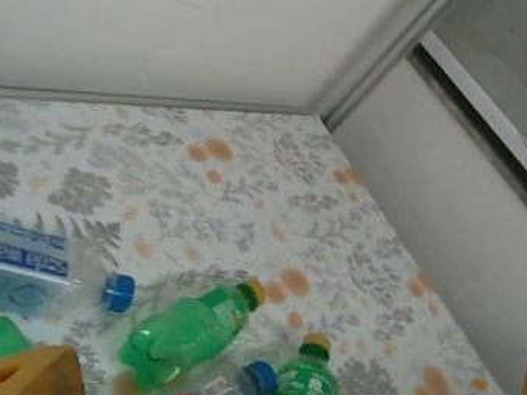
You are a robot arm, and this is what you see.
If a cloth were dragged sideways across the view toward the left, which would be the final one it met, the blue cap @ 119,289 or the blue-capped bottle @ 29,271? the blue-capped bottle
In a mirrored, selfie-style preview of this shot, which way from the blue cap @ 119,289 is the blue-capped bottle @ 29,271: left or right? right
